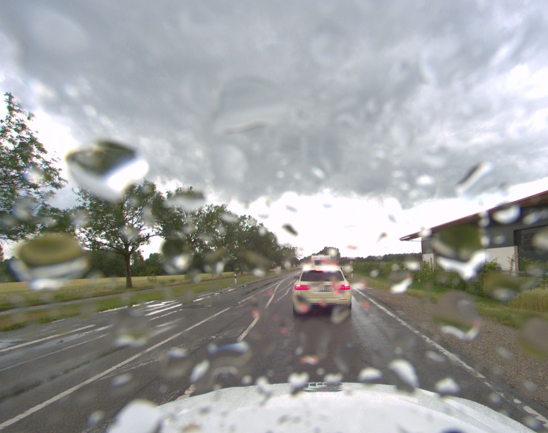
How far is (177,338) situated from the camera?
22.2 ft

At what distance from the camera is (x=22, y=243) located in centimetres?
2021

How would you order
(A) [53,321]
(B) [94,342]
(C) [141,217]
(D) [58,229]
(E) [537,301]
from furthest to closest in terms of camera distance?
1. (C) [141,217]
2. (D) [58,229]
3. (A) [53,321]
4. (E) [537,301]
5. (B) [94,342]

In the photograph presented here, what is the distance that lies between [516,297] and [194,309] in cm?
1204

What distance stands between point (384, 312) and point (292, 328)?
2876mm

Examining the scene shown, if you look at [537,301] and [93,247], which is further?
[93,247]

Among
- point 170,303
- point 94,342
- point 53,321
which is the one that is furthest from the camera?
point 170,303

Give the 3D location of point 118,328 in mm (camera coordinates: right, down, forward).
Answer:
(-4232, 3089, 9057)

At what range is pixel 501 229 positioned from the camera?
3873 cm

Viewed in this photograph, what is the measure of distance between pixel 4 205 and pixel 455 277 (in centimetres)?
2653

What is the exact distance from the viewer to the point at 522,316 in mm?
7786

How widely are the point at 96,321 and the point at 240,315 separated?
490cm

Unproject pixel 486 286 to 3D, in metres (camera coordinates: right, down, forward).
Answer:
(9.96, 3.15, 13.46)

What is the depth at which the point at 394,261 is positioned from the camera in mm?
32142

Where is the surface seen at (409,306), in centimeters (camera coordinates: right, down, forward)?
(495, 322, 1073)

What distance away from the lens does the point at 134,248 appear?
105 ft

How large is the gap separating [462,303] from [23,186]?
71.1 ft

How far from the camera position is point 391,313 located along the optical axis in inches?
348

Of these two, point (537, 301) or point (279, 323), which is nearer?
point (279, 323)

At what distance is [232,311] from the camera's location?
1063 cm

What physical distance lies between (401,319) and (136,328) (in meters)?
7.02

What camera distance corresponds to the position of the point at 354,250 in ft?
168
